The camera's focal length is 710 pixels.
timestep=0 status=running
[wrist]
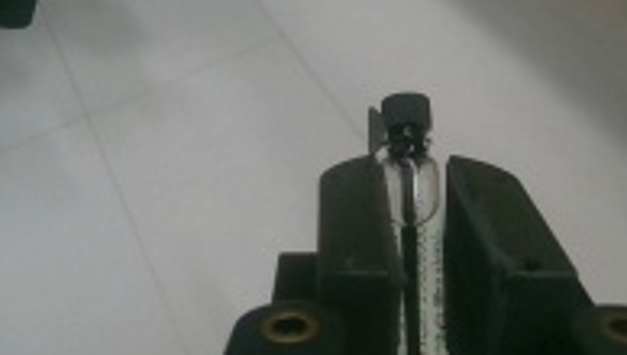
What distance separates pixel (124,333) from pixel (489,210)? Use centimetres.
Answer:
17.7 cm
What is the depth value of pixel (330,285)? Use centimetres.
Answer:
7.5 cm
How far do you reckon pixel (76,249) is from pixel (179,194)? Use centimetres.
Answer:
4.2 cm
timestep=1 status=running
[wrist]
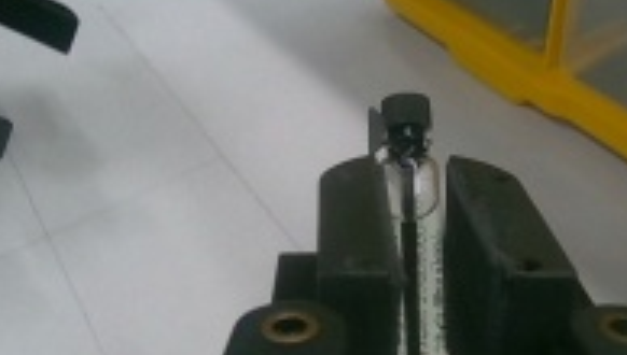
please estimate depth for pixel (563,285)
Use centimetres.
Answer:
7.2 cm
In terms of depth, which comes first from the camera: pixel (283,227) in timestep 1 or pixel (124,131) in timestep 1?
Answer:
Pixel (283,227) in timestep 1
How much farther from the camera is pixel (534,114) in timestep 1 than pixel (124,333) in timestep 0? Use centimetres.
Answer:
12.9 cm
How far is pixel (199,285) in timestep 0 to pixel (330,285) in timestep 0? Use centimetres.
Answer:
17.4 cm
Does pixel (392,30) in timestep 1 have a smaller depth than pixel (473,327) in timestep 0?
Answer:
No
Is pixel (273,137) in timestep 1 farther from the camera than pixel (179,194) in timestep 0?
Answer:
Yes
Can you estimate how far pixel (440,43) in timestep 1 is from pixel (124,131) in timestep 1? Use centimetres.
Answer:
19.0 cm
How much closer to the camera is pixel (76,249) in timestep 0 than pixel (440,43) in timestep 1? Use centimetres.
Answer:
16.2 cm
